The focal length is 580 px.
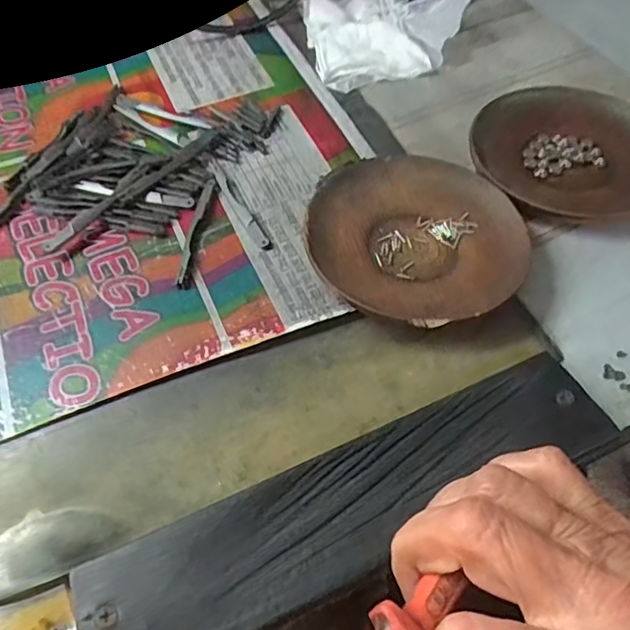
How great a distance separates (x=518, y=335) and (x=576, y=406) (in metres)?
0.048

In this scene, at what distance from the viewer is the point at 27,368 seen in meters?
0.279

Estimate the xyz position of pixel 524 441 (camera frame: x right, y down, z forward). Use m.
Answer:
(0.090, 0.054, 0.246)

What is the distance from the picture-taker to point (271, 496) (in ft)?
0.755

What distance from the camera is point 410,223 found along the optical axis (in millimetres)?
324

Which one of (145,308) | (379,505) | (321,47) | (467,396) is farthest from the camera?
(321,47)

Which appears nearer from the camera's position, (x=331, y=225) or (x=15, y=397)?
(x=15, y=397)

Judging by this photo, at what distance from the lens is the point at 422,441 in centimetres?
24.5

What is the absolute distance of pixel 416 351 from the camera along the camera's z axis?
28.3 cm

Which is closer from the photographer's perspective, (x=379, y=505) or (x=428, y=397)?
(x=379, y=505)

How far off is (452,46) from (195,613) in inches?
16.34

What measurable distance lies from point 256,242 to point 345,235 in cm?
4.9

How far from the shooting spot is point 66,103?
40.2 centimetres

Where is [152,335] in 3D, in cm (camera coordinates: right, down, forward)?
(-8.1, 1.0, 28.9)

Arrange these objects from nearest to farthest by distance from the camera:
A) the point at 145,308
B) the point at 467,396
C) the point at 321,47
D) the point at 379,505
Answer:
the point at 379,505 → the point at 467,396 → the point at 145,308 → the point at 321,47

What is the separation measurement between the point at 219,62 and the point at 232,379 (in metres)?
0.266

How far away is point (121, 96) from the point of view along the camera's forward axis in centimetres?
40.3

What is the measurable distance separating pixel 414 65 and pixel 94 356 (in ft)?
0.971

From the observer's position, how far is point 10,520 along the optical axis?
232 millimetres

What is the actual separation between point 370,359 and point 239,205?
0.126 m

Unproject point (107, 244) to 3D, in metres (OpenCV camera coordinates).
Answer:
(-0.116, -0.039, 0.328)

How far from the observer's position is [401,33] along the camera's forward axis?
1.397 ft
